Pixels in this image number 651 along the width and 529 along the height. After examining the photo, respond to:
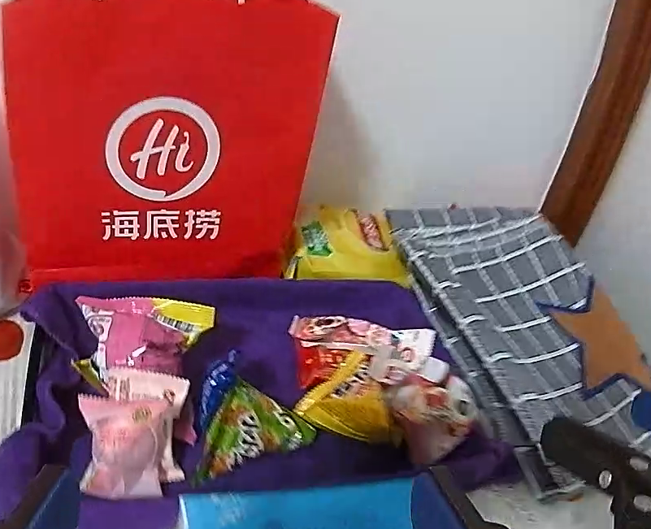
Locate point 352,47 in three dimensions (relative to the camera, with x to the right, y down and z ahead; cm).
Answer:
(3.3, -21.8, 46.9)

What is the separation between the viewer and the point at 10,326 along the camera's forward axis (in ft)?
1.204

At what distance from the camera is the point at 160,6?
0.912 ft

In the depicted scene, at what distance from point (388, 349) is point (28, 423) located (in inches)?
11.02

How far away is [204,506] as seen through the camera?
23.2cm

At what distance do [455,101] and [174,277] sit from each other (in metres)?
0.376

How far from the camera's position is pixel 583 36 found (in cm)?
55.4

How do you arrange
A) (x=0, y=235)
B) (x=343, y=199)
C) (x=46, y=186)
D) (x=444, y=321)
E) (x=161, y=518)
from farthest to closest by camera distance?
(x=343, y=199), (x=444, y=321), (x=0, y=235), (x=46, y=186), (x=161, y=518)

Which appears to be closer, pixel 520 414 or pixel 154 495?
pixel 154 495

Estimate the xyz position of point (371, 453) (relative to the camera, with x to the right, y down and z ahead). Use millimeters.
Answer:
(36, 135, 345)

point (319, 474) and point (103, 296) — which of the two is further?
point (103, 296)

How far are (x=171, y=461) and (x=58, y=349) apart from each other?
130mm

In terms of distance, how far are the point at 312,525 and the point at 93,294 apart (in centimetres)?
26.3

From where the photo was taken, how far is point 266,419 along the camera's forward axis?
1.034 feet

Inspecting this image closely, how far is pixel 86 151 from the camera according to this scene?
32.2cm

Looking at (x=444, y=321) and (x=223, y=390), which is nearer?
(x=223, y=390)

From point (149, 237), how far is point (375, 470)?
25.0cm

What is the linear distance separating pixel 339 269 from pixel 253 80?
208 millimetres

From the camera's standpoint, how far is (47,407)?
0.910ft

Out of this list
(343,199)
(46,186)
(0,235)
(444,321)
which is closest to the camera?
(46,186)

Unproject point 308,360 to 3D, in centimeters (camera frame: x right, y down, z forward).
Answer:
(-1.3, 7.6, 39.1)

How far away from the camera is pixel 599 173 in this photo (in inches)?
25.33

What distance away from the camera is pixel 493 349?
40.7 cm
